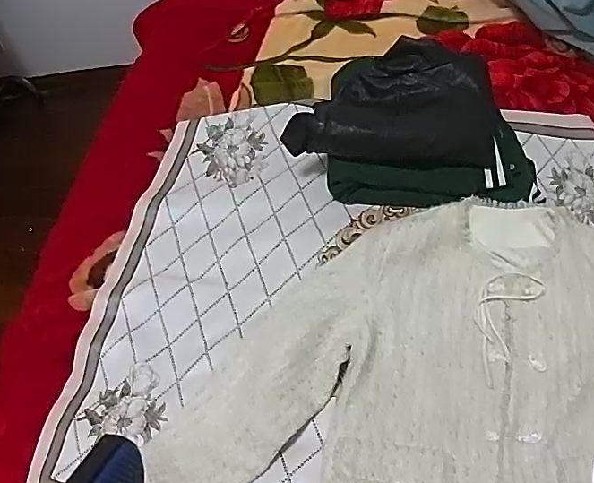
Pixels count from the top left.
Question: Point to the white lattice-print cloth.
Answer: x=219, y=244

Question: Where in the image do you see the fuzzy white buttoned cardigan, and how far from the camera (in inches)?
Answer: x=452, y=378, 26 inches

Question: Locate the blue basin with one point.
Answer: I can't see the blue basin here.

